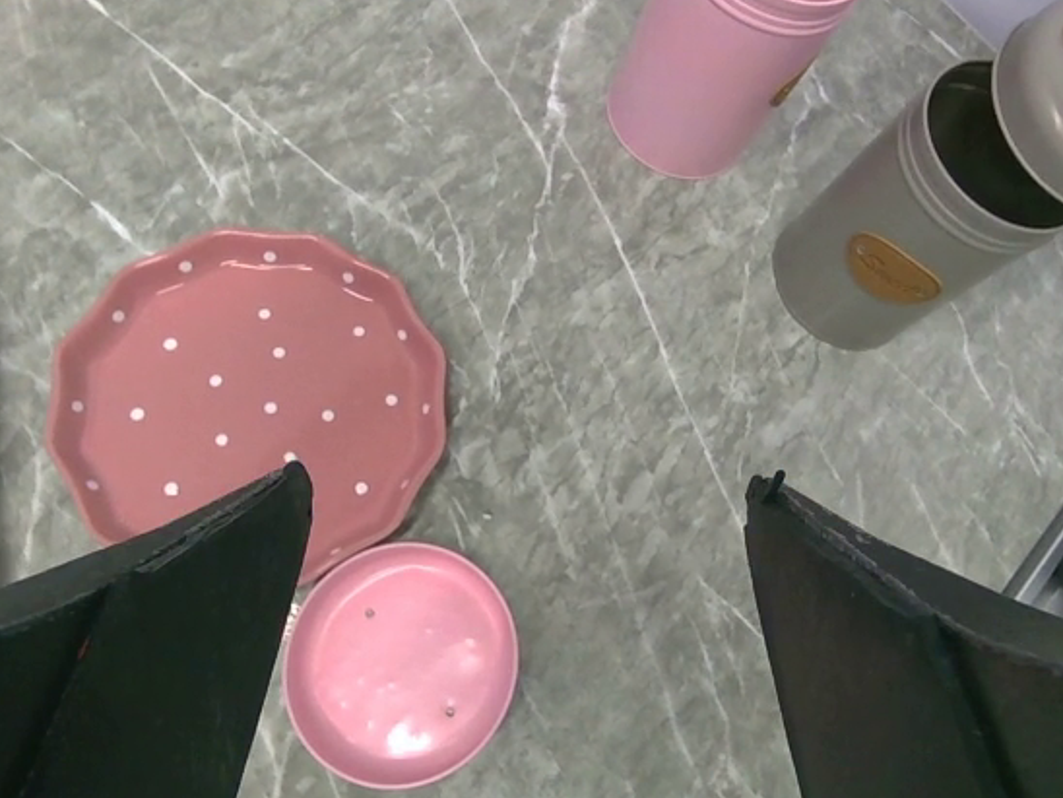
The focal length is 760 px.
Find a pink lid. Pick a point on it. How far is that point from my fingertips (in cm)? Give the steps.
Where the fingertips would meet: at (525, 489), depth ≈ 14.9 cm
Pink lid: at (400, 665), depth ≈ 38.0 cm
Forward = object depth − fingertip depth = 38.0 − 14.9 = 23.1 cm
Right of the fingertips ≈ -7.2 cm
Down from the fingertips ≈ 11.6 cm
Total distance = √(forward² + right² + down²) = √(23.1² + (-7.2)² + 11.6²) = 26.8 cm
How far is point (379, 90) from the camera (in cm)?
49.2
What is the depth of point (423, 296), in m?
0.455
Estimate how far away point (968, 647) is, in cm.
6.9
